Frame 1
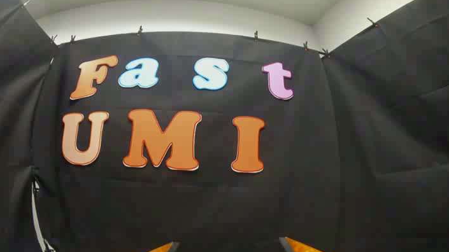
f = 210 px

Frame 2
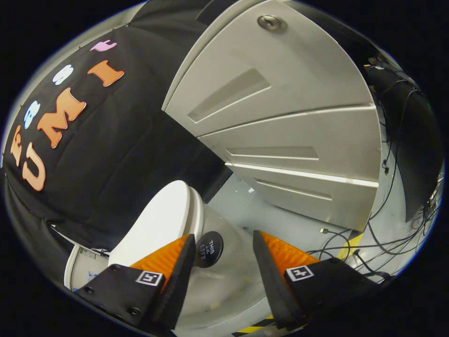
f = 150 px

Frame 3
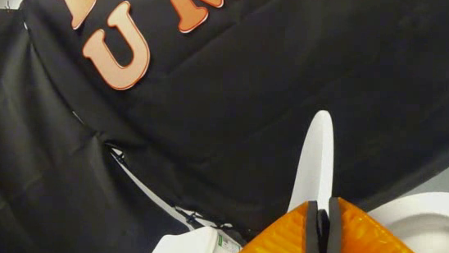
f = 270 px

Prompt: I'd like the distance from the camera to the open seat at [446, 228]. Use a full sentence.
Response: Seen from the camera, the open seat at [446, 228] lies at a depth of 0.38 m.

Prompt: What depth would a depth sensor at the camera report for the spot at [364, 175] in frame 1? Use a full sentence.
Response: The scene depth at the spot at [364, 175] in frame 1 is 0.94 m.

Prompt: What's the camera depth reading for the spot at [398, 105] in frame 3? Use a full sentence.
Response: The estimated depth of the spot at [398, 105] in frame 3 from the camera is 0.90 m.

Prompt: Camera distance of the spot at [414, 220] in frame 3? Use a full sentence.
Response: Looking through the camera, the spot at [414, 220] in frame 3 is about 0.45 m away.

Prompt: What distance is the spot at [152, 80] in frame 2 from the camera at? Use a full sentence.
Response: From the lens, the spot at [152, 80] in frame 2 is about 0.74 m away.

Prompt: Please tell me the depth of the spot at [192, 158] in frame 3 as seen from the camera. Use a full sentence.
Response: The spot at [192, 158] in frame 3 appears at a camera distance of 1.30 m.

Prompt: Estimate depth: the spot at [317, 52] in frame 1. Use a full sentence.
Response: The range from the camera to the spot at [317, 52] in frame 1 is 1.54 m.

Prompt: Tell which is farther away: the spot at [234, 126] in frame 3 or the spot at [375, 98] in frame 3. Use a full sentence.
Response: Between the spot at [234, 126] in frame 3 and the spot at [375, 98] in frame 3, the one lying at greater depth is the spot at [234, 126] in frame 3.

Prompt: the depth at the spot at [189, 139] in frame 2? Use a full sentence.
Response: In camera coordinates, the spot at [189, 139] in frame 2 has a depth of 1.03 m.

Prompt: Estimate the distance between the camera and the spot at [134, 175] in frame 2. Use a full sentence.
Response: Along the camera's viewing axis, the spot at [134, 175] in frame 2 is 0.94 m out.

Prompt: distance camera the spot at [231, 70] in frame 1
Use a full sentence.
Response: From where the picture was taken, the spot at [231, 70] in frame 1 is about 1.28 m away.

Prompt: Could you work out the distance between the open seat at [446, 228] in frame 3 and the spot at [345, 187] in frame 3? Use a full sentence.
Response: The direct distance between the open seat at [446, 228] in frame 3 and the spot at [345, 187] in frame 3 works out to 0.77 m.

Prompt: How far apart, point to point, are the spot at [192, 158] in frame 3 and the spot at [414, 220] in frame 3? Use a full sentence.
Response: The spot at [414, 220] in frame 3 lies at a distance from the spot at [192, 158] in frame 3 of about 1.02 m.

